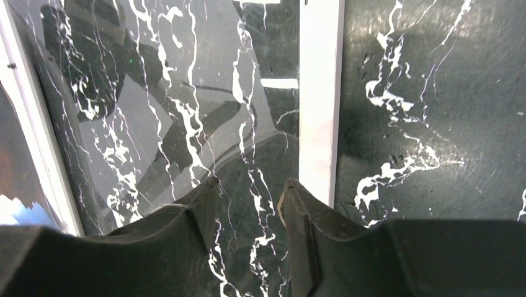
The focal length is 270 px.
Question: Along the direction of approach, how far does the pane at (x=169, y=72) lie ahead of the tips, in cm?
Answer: 11.8cm.

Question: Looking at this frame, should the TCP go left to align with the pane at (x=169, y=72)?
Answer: Yes.

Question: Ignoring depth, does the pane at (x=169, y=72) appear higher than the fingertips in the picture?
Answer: Yes.

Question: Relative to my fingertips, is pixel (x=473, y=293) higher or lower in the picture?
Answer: Lower.

